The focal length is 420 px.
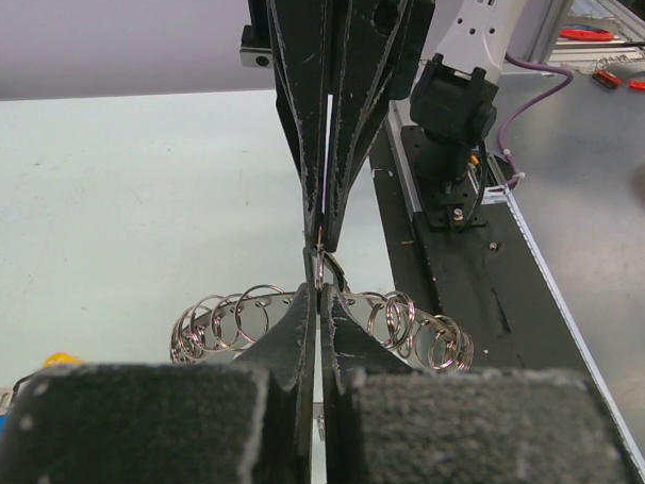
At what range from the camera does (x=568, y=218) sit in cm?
49.6

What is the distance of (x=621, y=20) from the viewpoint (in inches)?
33.66

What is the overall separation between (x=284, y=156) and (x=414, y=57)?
42.0 cm

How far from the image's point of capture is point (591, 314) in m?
0.41

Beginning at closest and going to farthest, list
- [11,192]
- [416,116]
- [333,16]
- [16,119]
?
[333,16] < [416,116] < [11,192] < [16,119]

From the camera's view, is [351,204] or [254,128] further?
[254,128]

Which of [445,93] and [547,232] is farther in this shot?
[547,232]

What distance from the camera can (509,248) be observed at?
1.520ft

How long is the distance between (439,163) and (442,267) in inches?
5.29

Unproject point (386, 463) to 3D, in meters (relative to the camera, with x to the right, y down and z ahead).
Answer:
(0.005, 0.016, 0.030)

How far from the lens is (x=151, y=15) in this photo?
0.66 meters

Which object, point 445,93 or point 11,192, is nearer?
point 445,93

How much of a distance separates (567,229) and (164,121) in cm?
58.1

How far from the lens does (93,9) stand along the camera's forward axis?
2.117 ft

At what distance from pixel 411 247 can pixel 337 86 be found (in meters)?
0.36

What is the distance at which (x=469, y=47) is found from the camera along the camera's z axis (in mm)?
410

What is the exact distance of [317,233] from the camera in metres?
0.15

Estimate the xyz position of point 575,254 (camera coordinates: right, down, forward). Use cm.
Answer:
(28.2, 1.4, 46.0)

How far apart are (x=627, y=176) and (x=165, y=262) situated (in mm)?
595

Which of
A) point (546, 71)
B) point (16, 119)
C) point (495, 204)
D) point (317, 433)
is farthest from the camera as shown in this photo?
point (546, 71)

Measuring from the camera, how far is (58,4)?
0.64 metres

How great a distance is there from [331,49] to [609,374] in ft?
1.29

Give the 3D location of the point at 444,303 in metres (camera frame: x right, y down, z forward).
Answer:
(0.123, 0.062, 0.420)
